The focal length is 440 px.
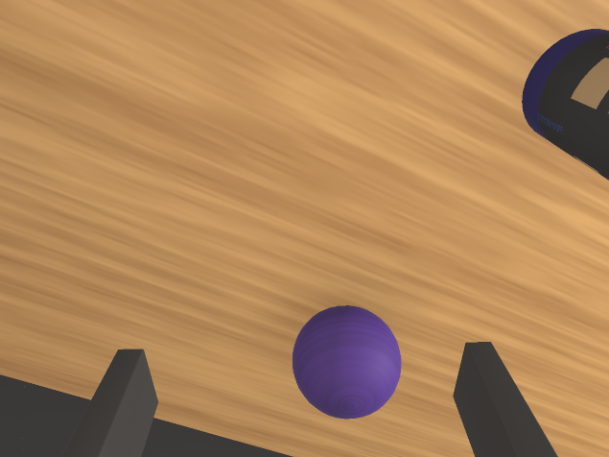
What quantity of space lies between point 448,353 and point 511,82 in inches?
6.34

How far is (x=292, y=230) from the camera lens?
0.224 meters

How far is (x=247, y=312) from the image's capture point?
25.0 cm

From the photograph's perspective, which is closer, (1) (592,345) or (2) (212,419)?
(1) (592,345)

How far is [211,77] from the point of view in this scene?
18.6cm

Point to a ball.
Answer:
[346, 362]

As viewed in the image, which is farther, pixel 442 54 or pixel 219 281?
pixel 219 281

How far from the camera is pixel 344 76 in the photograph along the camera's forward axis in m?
0.186

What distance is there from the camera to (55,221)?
21.9 centimetres

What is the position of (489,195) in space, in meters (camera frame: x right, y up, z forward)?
(0.091, 0.016, 0.215)

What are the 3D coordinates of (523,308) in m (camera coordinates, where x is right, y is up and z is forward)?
(0.125, -0.046, 0.252)

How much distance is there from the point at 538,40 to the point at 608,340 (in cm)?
18.9

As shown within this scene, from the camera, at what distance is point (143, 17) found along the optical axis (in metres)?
0.174

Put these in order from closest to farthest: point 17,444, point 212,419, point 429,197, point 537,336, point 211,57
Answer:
point 211,57 < point 429,197 < point 537,336 < point 212,419 < point 17,444

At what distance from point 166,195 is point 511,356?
0.737ft

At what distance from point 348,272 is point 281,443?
15.3 cm

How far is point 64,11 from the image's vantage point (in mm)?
172

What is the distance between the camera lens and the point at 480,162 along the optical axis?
8.14 inches
